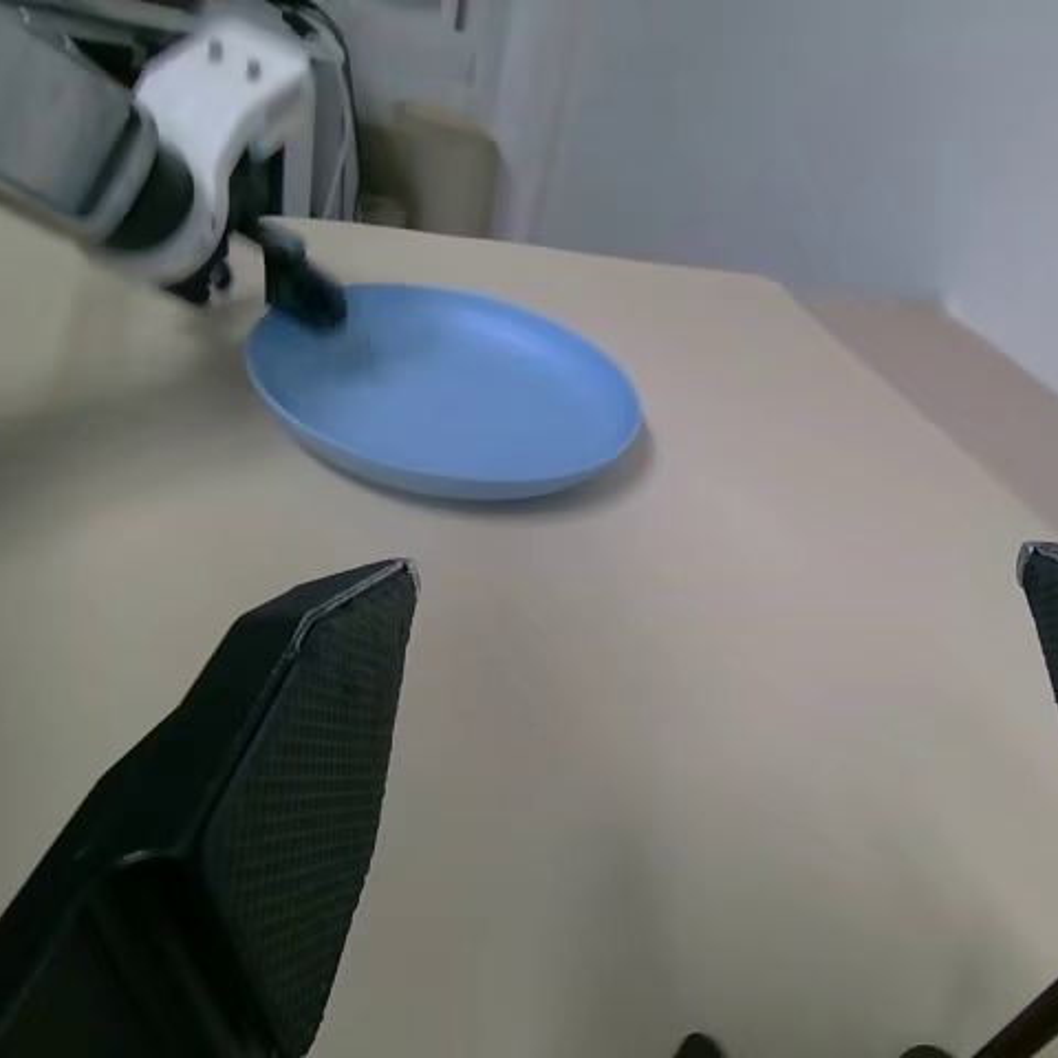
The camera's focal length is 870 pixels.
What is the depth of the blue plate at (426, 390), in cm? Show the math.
Actual span: about 18.7 cm
Edges: (248, 361), (638, 426)
Apparent span = sqrt((638 - 248)^2 + (426 - 361)^2) = 395 px
Depth = focal length * actual span / apparent span = 870 * 18.7 / 395 = 41.2 cm
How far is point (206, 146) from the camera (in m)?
0.345
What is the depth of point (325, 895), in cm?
7.3
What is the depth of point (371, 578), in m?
0.088
